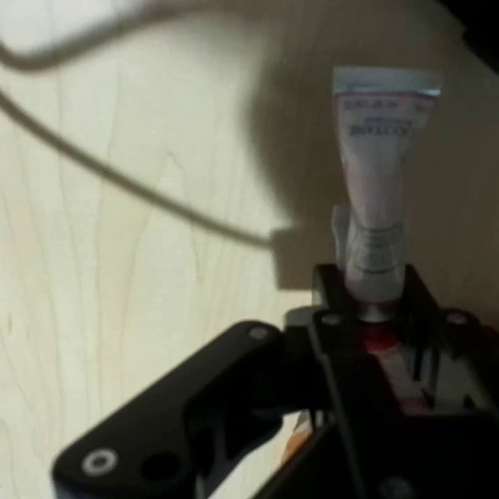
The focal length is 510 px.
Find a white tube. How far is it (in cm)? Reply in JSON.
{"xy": [385, 98], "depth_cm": 12.7}
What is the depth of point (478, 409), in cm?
9.7
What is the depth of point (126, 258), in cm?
18.9
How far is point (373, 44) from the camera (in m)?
0.148
